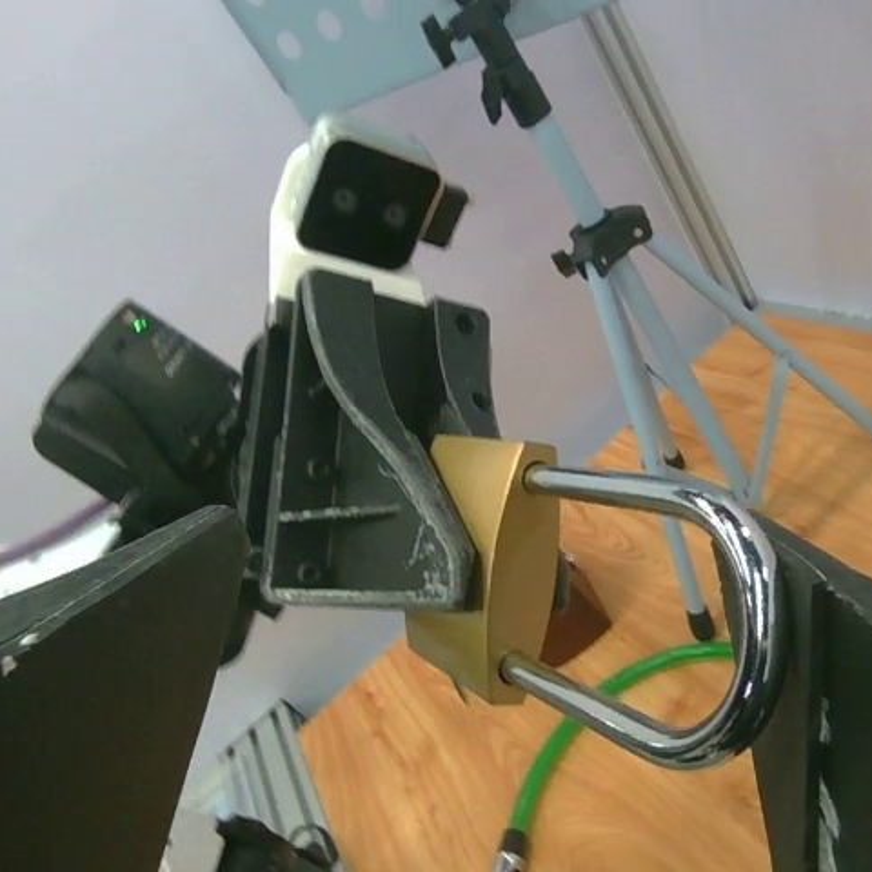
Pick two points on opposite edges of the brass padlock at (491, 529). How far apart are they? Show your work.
Real size ≈ 5.6 cm
Edges: (467, 691), (505, 441)
Apparent size = √((505 - 467)² + (691 - 441)²) = 253 px
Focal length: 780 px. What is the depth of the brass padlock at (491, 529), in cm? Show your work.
Depth = focal length · real size / apparent size = 780 · 5.6 / 253 = 17.3 cm
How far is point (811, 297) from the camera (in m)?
0.892
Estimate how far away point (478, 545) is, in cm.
17.0
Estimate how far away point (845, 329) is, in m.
0.819
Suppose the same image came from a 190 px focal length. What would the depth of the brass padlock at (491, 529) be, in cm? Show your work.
Depth = focal length · real size / apparent size = 190 · 5.6 / 253 = 4.2 cm
